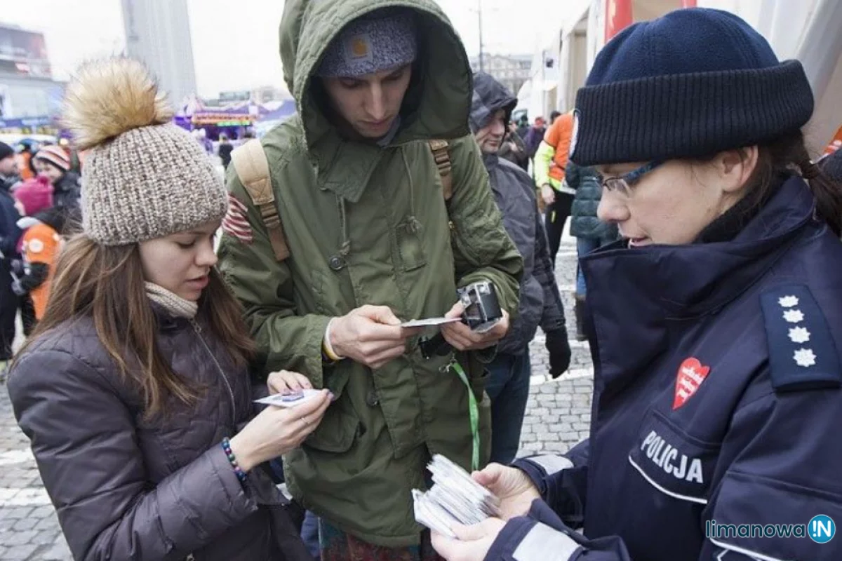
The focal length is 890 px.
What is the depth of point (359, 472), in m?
1.539
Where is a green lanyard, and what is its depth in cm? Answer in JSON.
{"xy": [472, 413], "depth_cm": 158.9}
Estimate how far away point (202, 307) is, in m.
1.501
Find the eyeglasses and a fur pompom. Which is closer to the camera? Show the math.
Eyeglasses: pixel (628, 178), depth ≈ 110.9 cm
Fur pompom: pixel (112, 101), depth ≈ 136.5 cm
Comparison: 110.9 < 136.5
Closer to the camera: eyeglasses
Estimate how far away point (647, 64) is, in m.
1.067
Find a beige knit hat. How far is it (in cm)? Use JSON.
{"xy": [137, 157], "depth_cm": 136.2}
